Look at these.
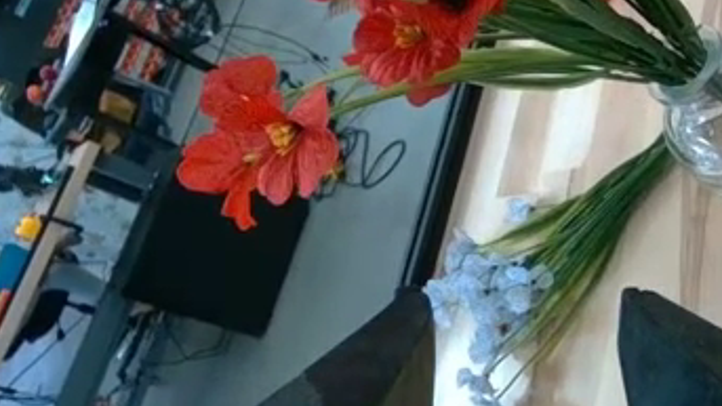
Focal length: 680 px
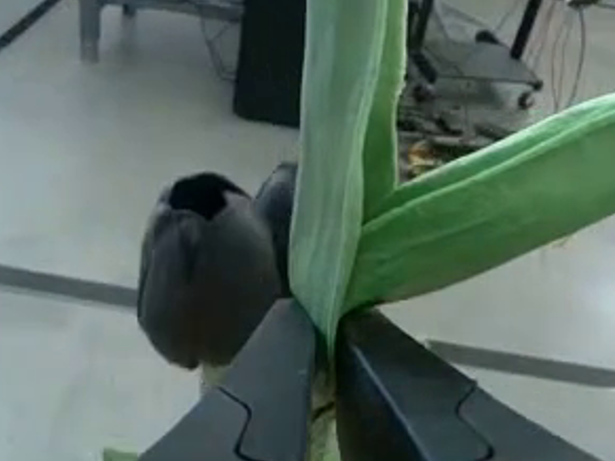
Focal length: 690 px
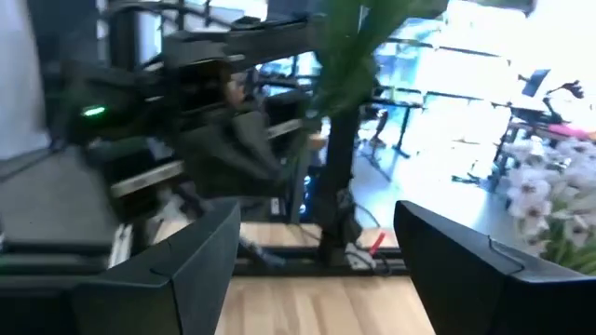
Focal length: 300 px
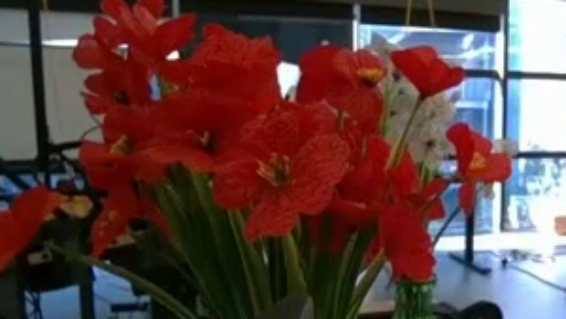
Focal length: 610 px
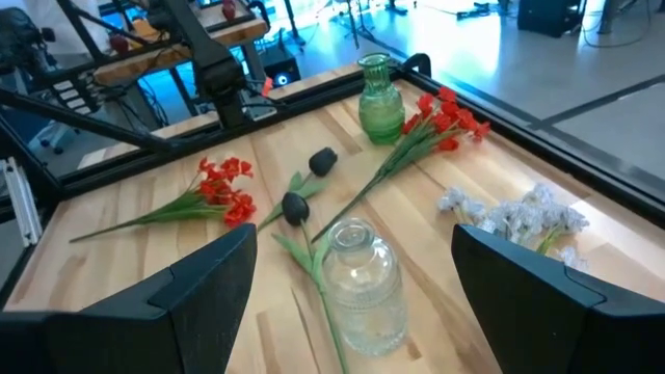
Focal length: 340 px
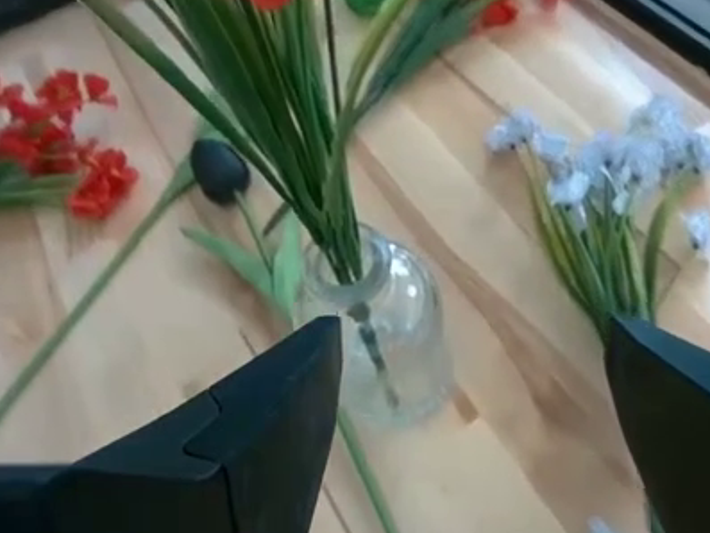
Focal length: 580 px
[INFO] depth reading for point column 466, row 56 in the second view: 3.3 metres
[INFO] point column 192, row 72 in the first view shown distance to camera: 3.9 metres
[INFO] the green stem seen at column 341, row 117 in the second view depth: 0.1 metres
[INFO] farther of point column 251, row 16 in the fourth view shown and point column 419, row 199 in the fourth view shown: point column 251, row 16 in the fourth view shown
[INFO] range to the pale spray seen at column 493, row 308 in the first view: 0.4 metres
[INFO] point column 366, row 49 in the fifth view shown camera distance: 3.4 metres
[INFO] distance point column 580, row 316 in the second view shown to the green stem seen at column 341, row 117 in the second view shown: 2.1 metres
